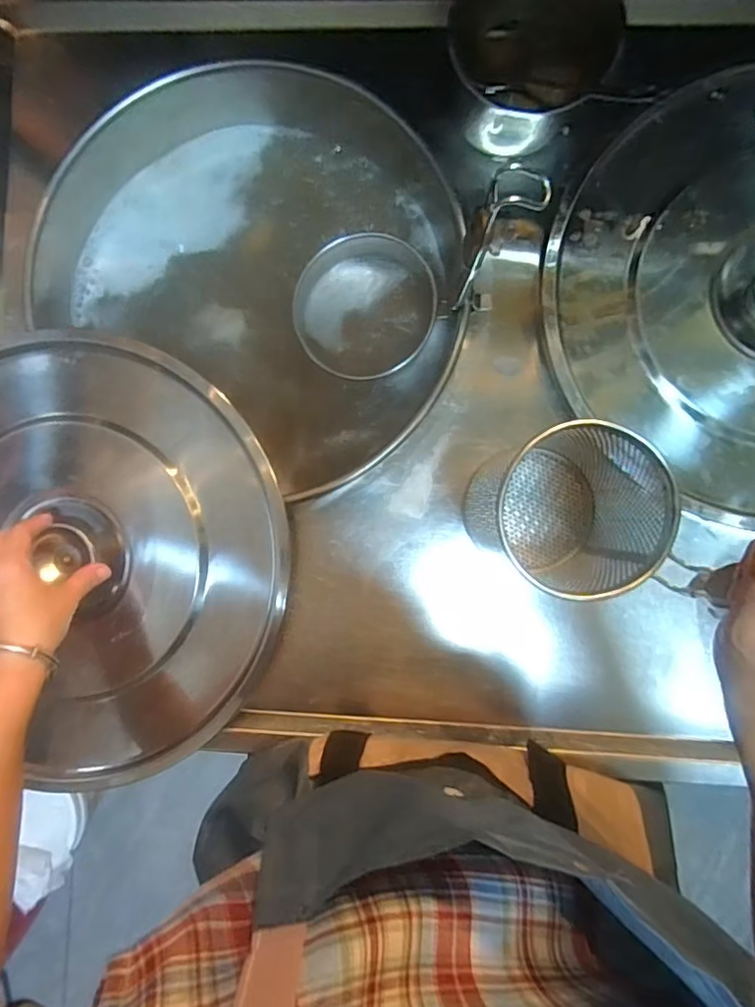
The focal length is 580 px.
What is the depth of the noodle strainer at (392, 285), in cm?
55.1
